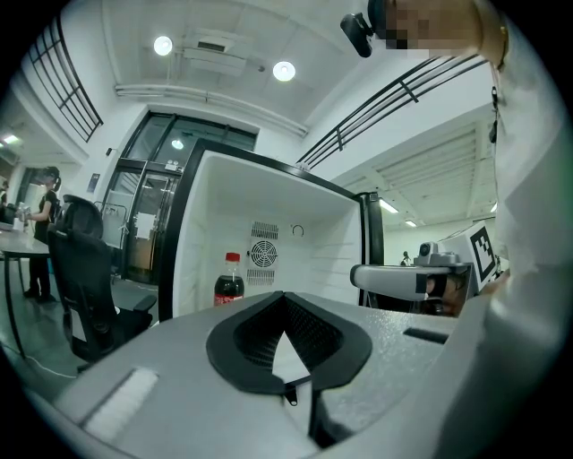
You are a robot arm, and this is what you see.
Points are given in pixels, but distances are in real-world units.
Q: Checking: how far is the point at [243, 136] from the point at [239, 316]?
A: 13.9 feet
Q: Checking: how far is the point at [388, 274] from the point at [299, 209]?
A: 1.1 feet
Q: Checking: how far is the point at [321, 116] from the point at [337, 128]?
A: 2.7 feet
Q: Seen from the camera, which is farther off, the point at [243, 136] or the point at [299, 209]?
A: the point at [243, 136]
